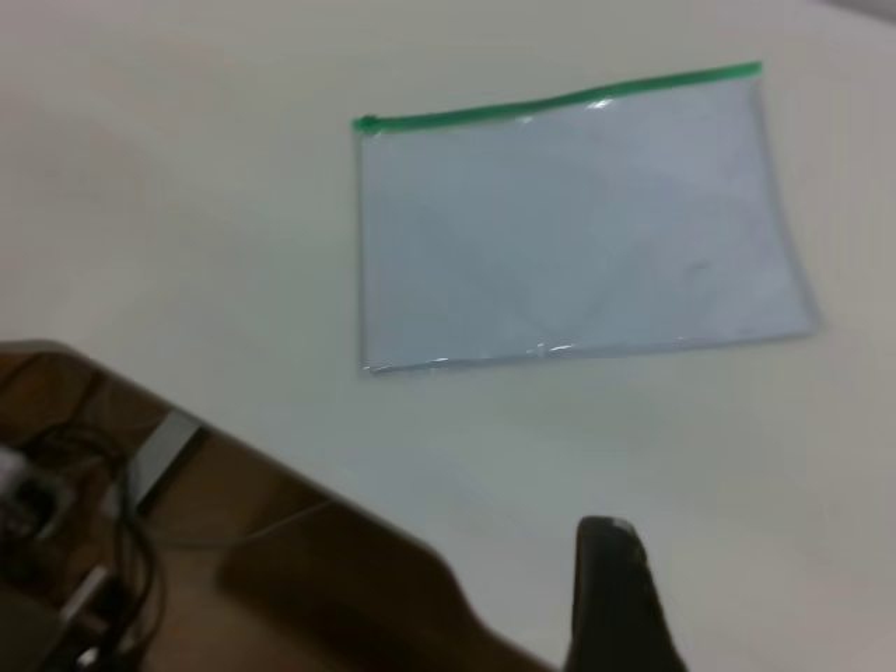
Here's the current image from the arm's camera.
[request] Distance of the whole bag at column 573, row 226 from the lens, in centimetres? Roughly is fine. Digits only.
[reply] 60
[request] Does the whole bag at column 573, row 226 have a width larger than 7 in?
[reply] Yes.
